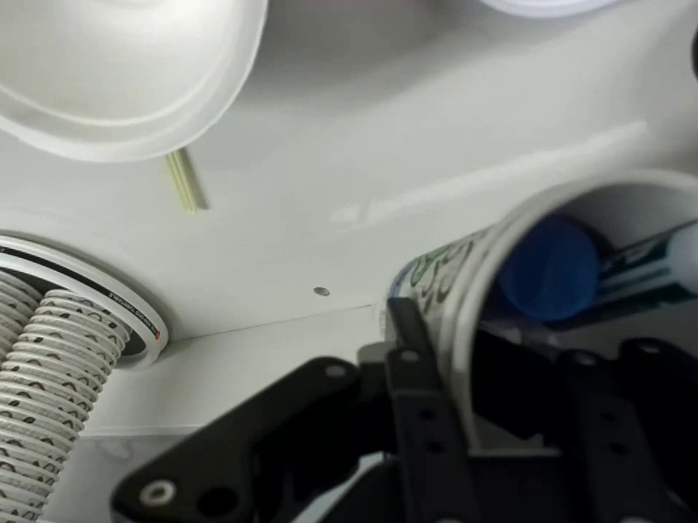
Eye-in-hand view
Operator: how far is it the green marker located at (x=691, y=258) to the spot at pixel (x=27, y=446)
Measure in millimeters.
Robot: 475 millimeters.
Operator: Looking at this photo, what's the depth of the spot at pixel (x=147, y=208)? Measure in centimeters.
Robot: 40.3 centimeters.
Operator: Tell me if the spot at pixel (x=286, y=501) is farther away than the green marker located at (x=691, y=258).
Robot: Nope.
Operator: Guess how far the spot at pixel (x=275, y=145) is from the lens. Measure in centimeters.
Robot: 32.2 centimeters.
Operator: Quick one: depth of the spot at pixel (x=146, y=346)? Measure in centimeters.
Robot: 55.0 centimeters.
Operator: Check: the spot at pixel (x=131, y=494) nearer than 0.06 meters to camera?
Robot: Nope.
